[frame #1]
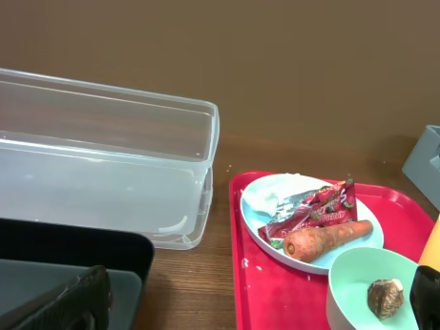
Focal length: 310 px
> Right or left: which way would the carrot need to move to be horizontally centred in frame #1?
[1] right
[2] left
2
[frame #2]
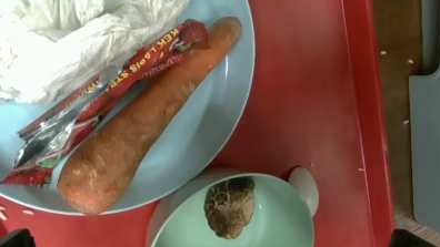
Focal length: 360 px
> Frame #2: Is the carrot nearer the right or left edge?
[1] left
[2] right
1
